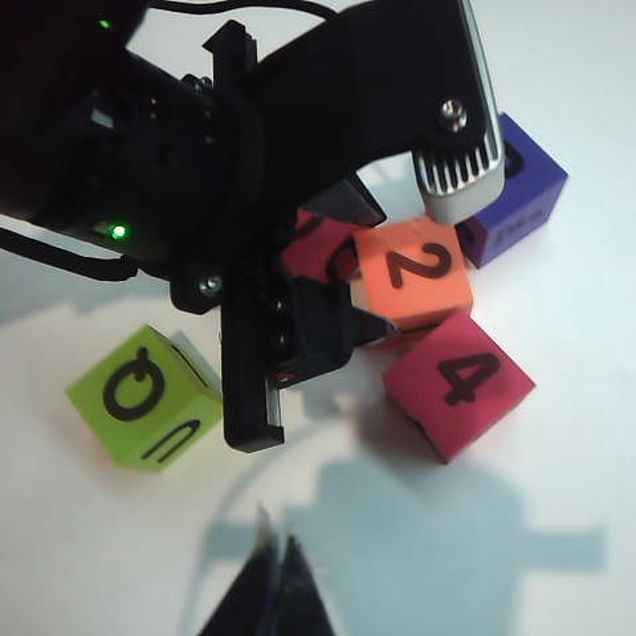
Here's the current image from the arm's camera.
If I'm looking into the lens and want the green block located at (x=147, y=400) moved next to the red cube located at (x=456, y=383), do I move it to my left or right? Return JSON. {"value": "left"}
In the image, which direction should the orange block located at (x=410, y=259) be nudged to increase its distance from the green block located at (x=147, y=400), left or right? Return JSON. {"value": "right"}
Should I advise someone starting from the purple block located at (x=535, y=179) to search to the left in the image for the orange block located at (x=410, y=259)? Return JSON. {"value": "yes"}
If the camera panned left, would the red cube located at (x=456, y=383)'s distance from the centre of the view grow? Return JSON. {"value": "yes"}
